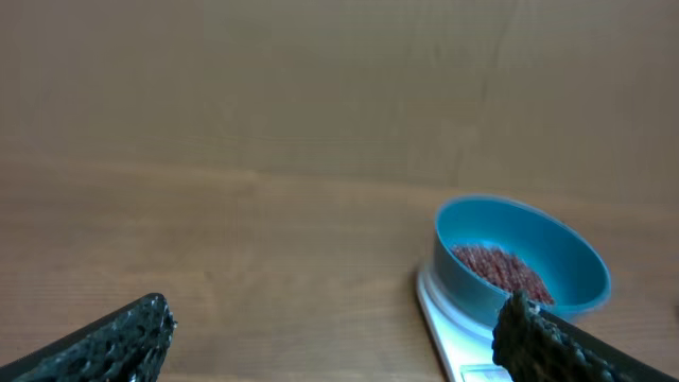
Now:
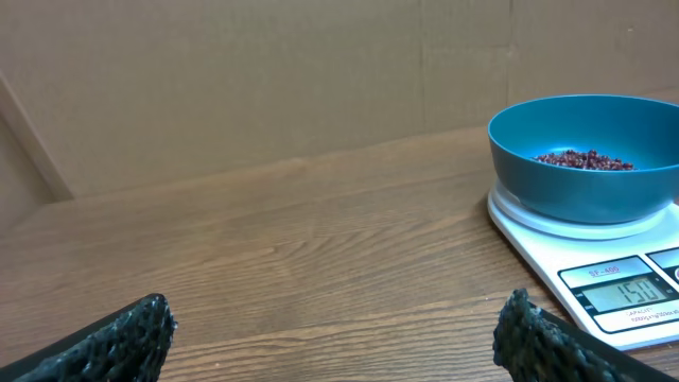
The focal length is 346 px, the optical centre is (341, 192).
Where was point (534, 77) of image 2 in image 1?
[483, 159]
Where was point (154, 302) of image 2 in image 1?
on the gripper
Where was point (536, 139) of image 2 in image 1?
[472, 230]
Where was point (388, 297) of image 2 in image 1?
[308, 356]
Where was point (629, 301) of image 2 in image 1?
out of view
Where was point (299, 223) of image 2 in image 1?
[237, 250]
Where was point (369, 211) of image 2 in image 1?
[309, 255]
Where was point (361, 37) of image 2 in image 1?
[343, 78]
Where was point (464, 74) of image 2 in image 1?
[426, 139]
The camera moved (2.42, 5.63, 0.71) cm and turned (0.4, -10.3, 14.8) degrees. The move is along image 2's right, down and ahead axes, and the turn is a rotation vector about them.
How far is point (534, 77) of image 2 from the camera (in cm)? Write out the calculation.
Match in image 1: (483, 159)
Lens distortion: small
Without the rotation = (483, 159) rotated by (-0.4, 10.3, -14.8) degrees = (547, 111)
Parallax in y = 111 - 77 = 34 px
Pixels from centre = 111 - 192 = -81 px
Depth = (focal length * move down - pixels from centre * move ahead) / parallax = (346 * 5.63 - (-81) * 0.71) / 34 = (1947.98 - (-57.51)) / 34 = 2005.49 / 34 = 59.0 cm
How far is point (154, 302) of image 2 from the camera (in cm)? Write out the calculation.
Match in image 1: it moves with the camera, so can't triangulate
Depth by eye ≈ 8.7 cm
